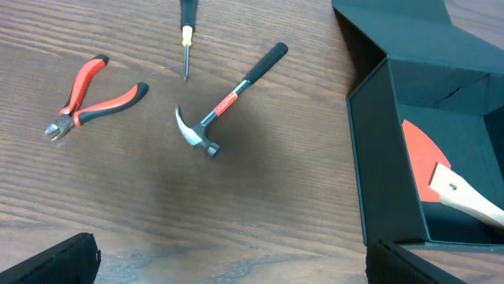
- gripper centering move for the screwdriver at <189, 25> (metres; count left and up as positive): (0.055, 0.065)
- lateral correction for the hammer at <195, 134>: left
- sideways move to the pliers at <76, 117> (metres; count left as positive): 0.159
- the hammer at <195, 134> ahead of fingertips along the gripper's axis (metres): 0.196
- TCP to the wooden handle at <461, 198> along tool axis (metres): 0.178
